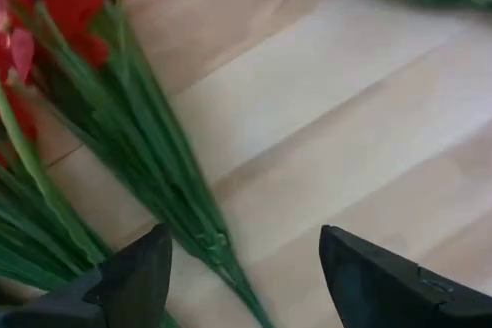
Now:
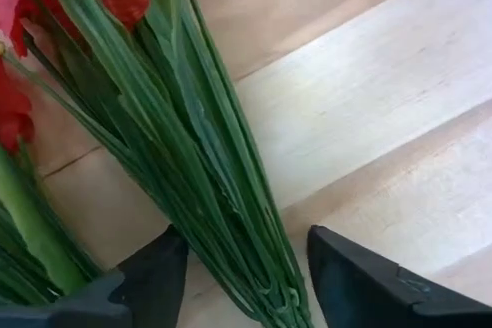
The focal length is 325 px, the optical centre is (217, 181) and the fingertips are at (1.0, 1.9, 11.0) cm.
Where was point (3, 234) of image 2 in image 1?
[24, 200]
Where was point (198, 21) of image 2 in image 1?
[144, 58]
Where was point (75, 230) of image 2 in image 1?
[72, 202]
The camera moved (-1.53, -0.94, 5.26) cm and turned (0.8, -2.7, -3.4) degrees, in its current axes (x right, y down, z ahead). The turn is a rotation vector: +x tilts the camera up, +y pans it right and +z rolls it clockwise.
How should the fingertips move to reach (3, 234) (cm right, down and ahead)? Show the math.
Same point in image 1: (24, 200)
Lens distortion: small
With the camera's turn undone = (24, 200) rotated by (-0.8, 2.7, 3.4) degrees = (43, 193)
Disparity in y = 193 - 234 = -41 px
Pixels from centre = 193 - 181 = 12 px
Depth = (focal length · move down - pixels from centre · move ahead) / disparity = (325 · (-0.94) - 12 · 5.26) / (-41) = (-305.5 - 63.12) / (-41) = -368.62 / (-41) = 9.0 cm
Right of the camera = (x - centre x) · depth / focal length = (3 - 217) · 9.0 / 325 = -5.9 cm
Down from the camera = (y - centre y) · depth / focal length = (234 - 181) · 9.0 / 325 = 1.5 cm
From the fingertips = (right, down, depth) - fingertips = (-5.9, 1.5, 9.0) - (1.0, 1.9, 11.0) = (-6.9, -0.4, -2.0) cm
Would closing now pinch that exact spot? no
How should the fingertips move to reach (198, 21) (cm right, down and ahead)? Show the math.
Same point in image 1: (144, 58)
Lens distortion: small
With the camera's turn undone = (144, 58) rotated by (-0.8, 2.7, 3.4) degrees = (167, 61)
Disparity in y = 61 - 21 = 40 px
Pixels from centre = 61 - 181 = -120 px
Depth = (focal length · move down - pixels from centre · move ahead) / disparity = (325 · (-0.94) - (-120) · 5.26) / 40 = (-305.5 - (-631.2)) / 40 = 325.7 / 40 = 8.1 cm
Right of the camera = (x - centre x) · depth / focal length = (198 - 217) · 8.1 / 325 = -0.5 cm
Down from the camera = (y - centre y) · depth / focal length = (21 - 181) · 8.1 / 325 = -4.0 cm
From the fingertips = (right, down, depth) - fingertips = (-0.5, -4.0, 8.1) - (1.0, 1.9, 11.0) = (-1.5, -5.9, -2.9) cm
Would closing now pinch that exact spot? no
